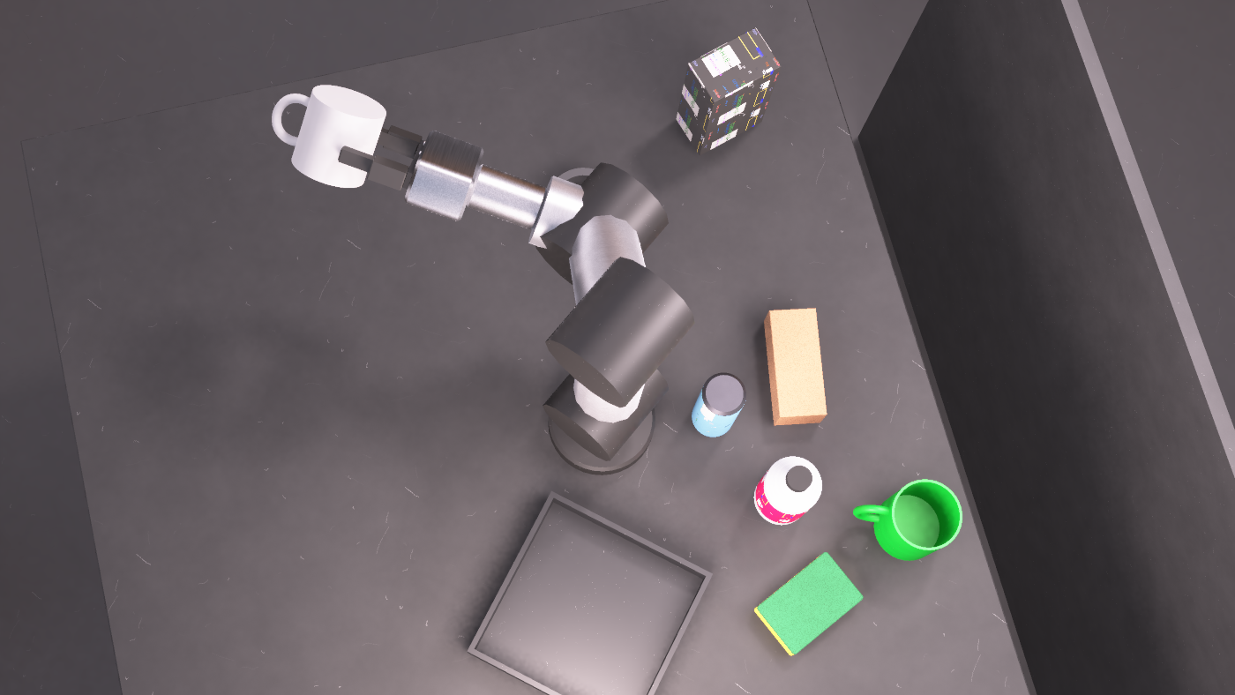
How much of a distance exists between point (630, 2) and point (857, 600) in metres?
1.455

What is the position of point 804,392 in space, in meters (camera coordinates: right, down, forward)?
(0.232, 0.057, 1.937)

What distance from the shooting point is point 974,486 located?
2.723 metres

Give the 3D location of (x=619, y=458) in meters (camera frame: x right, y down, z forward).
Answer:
(0.003, 0.137, 1.920)

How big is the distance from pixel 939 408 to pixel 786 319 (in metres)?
0.909

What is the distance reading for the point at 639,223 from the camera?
1.663m

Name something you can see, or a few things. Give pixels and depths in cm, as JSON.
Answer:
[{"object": "sponge", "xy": [808, 603], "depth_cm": 189.1}]

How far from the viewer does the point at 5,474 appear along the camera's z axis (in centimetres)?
266.7

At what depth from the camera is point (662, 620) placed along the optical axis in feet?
6.245

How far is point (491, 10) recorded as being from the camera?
9.627 feet

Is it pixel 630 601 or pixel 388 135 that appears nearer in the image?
pixel 388 135

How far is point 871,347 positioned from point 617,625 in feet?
1.589

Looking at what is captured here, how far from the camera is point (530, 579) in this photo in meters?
1.908

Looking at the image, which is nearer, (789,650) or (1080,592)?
(789,650)

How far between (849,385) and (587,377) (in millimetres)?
565

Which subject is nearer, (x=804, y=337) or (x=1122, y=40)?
(x=804, y=337)

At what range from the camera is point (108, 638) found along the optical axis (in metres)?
2.606

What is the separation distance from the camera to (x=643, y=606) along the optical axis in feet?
6.255
